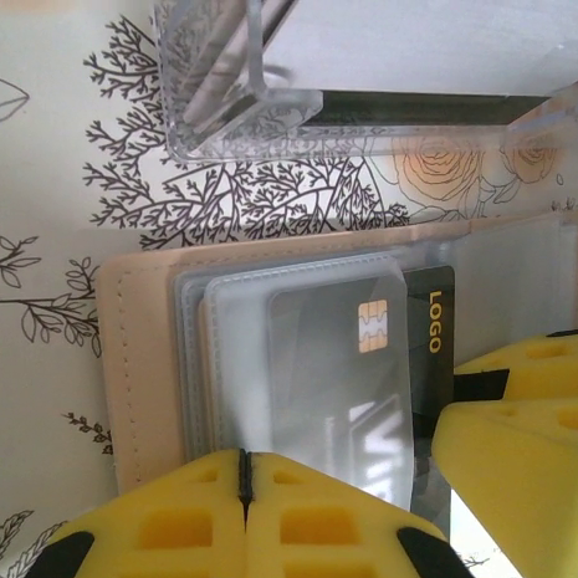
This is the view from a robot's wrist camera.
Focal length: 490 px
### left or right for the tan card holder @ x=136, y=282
left

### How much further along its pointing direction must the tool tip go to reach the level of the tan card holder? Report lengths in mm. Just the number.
11

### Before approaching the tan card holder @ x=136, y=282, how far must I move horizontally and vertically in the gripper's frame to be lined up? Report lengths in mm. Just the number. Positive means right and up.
[-20, 36]

